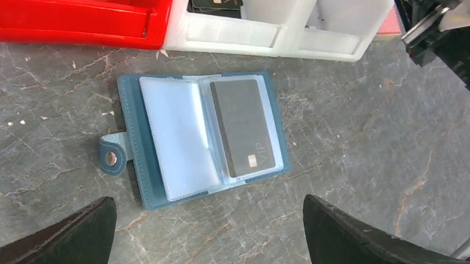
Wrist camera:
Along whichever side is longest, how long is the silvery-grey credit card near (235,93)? 8.6 cm
